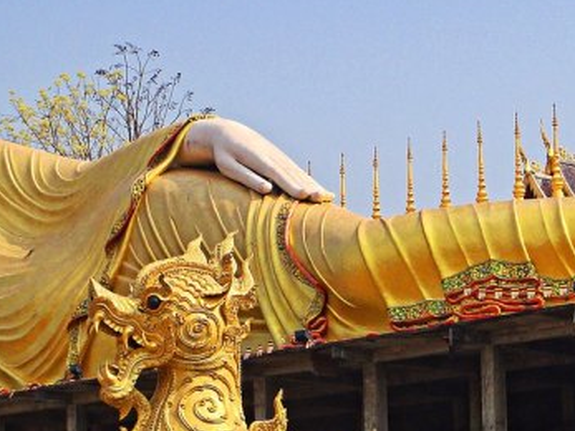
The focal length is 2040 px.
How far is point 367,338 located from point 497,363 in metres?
1.66

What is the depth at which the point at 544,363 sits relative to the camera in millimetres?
26411

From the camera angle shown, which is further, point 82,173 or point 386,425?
point 82,173

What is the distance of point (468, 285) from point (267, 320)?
3.03 m

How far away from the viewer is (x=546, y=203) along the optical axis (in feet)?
82.1

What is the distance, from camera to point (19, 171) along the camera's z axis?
31756 millimetres

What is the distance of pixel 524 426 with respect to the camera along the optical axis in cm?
2893

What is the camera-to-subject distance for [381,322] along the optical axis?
26.1 meters

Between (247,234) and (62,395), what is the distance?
3.54 meters

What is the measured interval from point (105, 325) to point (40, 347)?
14397mm

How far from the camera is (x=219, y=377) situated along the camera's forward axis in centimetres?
1513

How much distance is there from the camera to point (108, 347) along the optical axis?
2823cm

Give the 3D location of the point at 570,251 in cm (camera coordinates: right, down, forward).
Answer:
(340, 43, 2446)

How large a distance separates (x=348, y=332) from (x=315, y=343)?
2.48 ft

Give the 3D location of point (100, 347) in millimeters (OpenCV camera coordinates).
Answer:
(-2610, 1837, 28464)

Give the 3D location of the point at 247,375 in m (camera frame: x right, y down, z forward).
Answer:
(-0.53, 2.12, 27.04)

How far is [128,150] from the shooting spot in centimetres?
2992

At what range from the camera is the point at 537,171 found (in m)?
32.7

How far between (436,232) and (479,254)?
2.20ft
